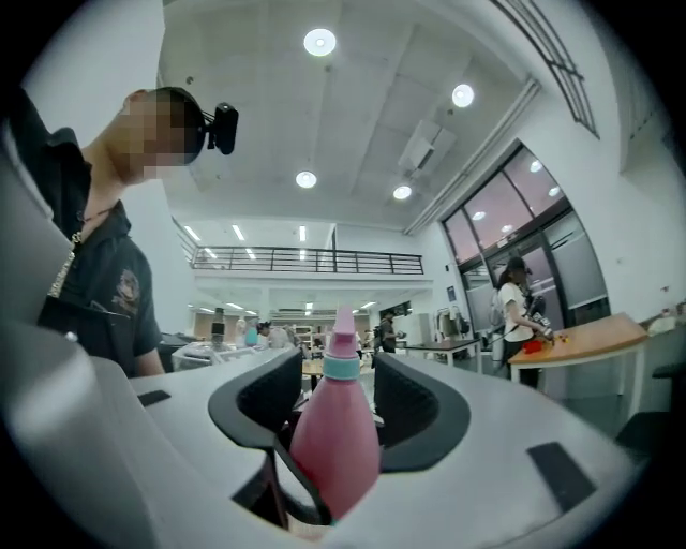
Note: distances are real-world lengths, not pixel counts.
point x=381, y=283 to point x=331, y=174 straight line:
3.41 m
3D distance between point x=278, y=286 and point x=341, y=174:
3.59 m
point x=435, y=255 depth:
4.36 m
